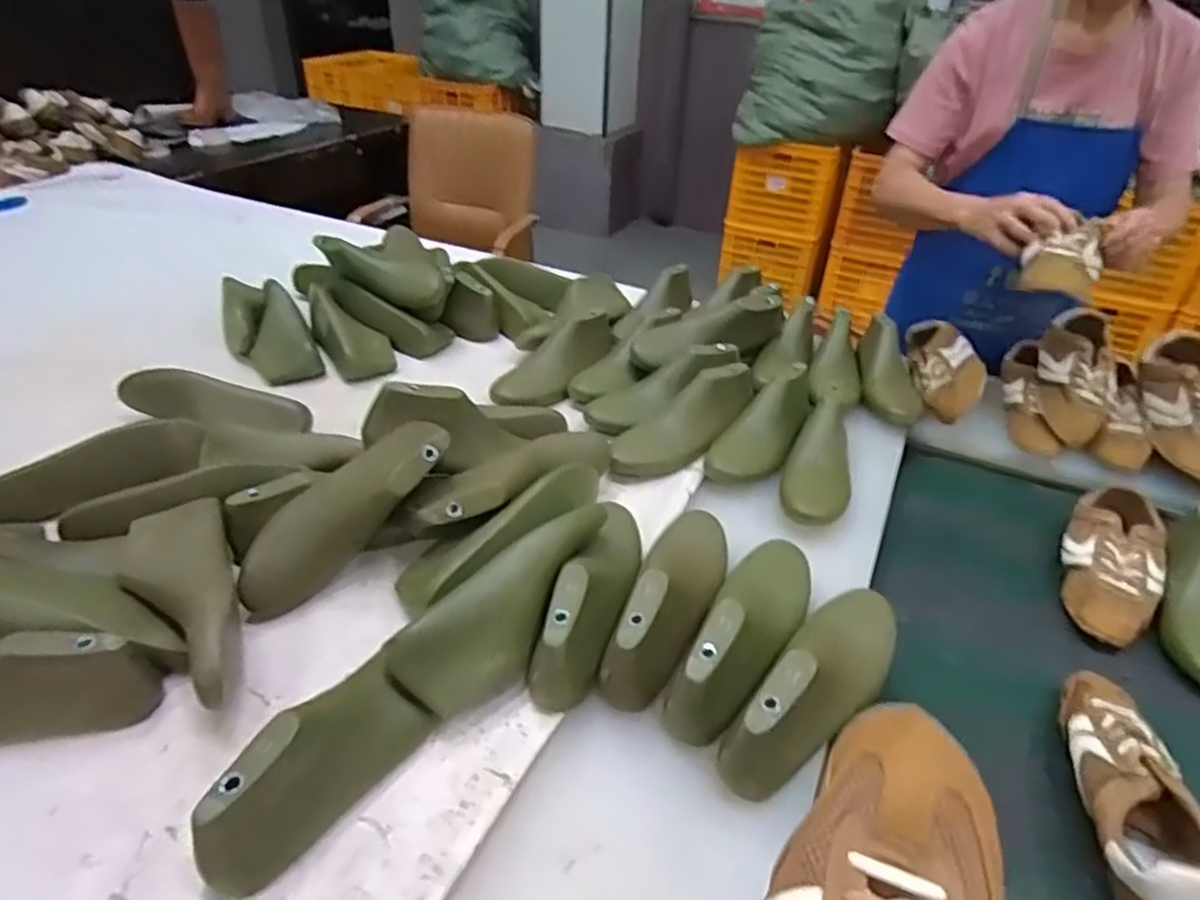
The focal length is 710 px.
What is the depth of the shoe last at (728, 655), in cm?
71.8
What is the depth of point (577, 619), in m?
0.724
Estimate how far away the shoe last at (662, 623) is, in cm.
75.0
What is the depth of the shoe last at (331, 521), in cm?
79.4
